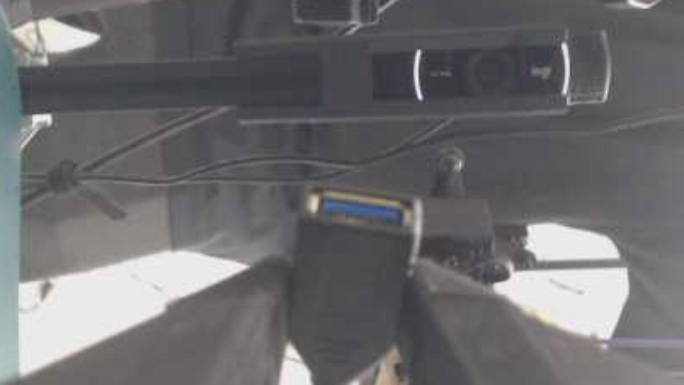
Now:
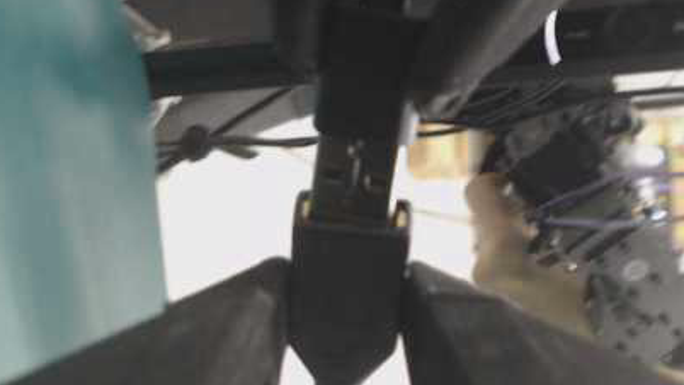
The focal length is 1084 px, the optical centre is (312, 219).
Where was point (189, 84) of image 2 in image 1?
[65, 98]
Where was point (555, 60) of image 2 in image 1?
[420, 97]
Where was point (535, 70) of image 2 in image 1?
[400, 107]
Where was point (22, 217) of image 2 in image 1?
out of view
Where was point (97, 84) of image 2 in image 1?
out of view
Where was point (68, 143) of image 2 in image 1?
out of view
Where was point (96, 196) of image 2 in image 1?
out of view
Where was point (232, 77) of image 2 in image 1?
[107, 95]
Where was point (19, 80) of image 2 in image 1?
out of view
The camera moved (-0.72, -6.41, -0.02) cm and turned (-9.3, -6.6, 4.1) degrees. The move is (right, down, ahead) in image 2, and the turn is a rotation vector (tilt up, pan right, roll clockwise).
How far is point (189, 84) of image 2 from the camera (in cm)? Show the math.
In image 1: (65, 98)
Lens distortion: small
Without the rotation = (65, 98) rotated by (9.3, 6.6, -4.1) degrees = (174, -67)
Disparity in y = -67 − 84 = -151 px
Pixels from centre = -67 − 219 = -286 px
Depth = (focal length × move down − pixels from centre × move ahead) / disparity = (1084 × (-6.41) − (-286) × (-0.02)) / (-151) = (-6948.44 − 5.72) / (-151) = -6954.16 / (-151) = 46.1 cm
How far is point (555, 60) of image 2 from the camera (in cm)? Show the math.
In image 1: (420, 97)
Lens distortion: small
Without the rotation = (420, 97) rotated by (9.3, 6.6, -4.1) degrees = (538, -103)
Disparity in y = -103 − 60 = -163 px
Pixels from centre = -103 − 219 = -322 px
Depth = (focal length × move down − pixels from centre × move ahead) / disparity = (1084 × (-6.41) − (-322) × (-0.02)) / (-163) = (-6948.44 − 6.44) / (-163) = -6954.88 / (-163) = 42.7 cm
